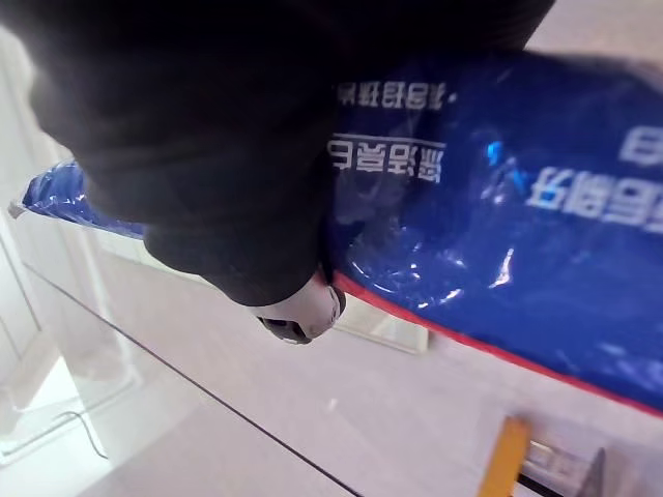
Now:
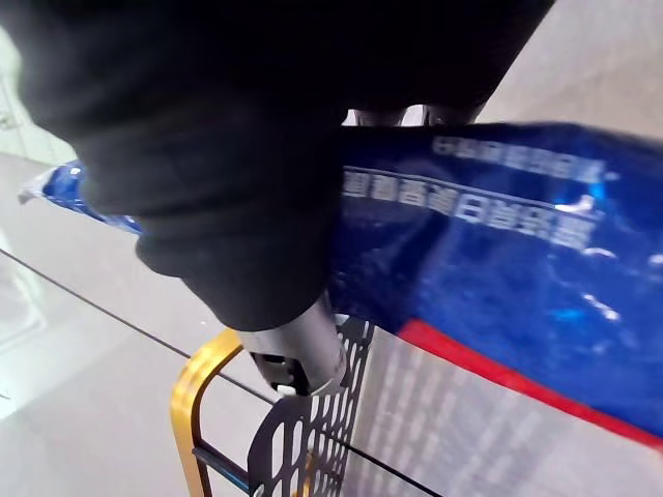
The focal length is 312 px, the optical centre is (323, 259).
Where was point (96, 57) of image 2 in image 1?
on the gripper
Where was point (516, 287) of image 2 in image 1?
moved
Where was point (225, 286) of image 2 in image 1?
on the gripper
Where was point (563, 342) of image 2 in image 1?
moved
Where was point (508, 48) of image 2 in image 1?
on the gripper
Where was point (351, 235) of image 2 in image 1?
moved
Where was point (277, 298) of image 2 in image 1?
on the gripper
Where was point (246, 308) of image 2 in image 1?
on the gripper
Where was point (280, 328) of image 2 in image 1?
on the gripper
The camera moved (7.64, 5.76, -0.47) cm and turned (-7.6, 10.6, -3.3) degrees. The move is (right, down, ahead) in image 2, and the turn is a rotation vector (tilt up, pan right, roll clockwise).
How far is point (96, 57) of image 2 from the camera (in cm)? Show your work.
In image 1: it moves with the camera, so can't triangulate
Estimated depth ~ 3.8 cm
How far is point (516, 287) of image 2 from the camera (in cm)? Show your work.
In image 1: it moved, so can't triangulate
Estimated depth ~ 6.4 cm
